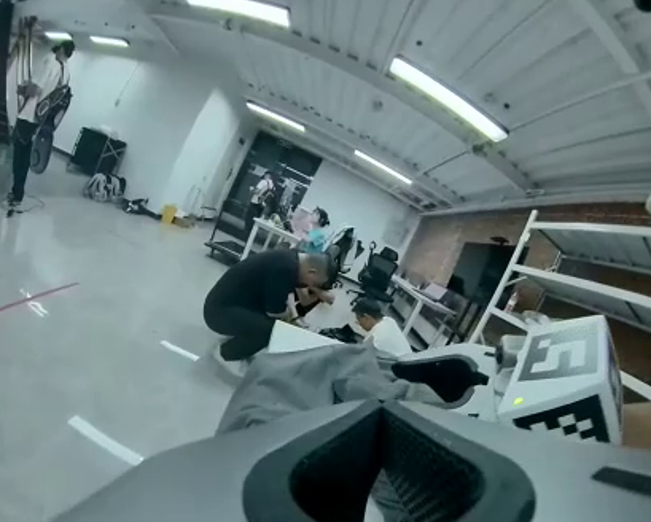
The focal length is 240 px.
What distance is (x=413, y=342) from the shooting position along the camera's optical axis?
11.124 feet

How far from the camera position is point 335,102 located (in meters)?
3.664

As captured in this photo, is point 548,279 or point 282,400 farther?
point 548,279

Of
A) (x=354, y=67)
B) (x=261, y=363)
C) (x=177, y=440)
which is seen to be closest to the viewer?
(x=261, y=363)

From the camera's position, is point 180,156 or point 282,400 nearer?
point 282,400

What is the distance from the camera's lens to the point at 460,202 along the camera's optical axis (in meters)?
4.507

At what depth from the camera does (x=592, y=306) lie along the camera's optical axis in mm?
1182

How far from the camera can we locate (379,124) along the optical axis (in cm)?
366.4

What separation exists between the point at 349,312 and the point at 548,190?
3.264m

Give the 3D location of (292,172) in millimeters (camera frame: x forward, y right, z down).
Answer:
(5403, -783, -1983)

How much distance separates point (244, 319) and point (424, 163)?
13.758 feet

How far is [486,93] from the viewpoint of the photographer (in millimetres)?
1784

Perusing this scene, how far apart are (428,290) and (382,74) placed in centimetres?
297.5

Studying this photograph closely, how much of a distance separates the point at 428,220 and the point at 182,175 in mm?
5152

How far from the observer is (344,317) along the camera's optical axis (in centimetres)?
330.3

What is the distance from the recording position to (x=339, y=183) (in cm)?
532.3

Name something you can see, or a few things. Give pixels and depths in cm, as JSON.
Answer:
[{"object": "garment", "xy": [303, 376], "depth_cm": 30.4}]

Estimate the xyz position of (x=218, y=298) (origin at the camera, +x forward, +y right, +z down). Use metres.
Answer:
(1.339, -0.606, 0.201)
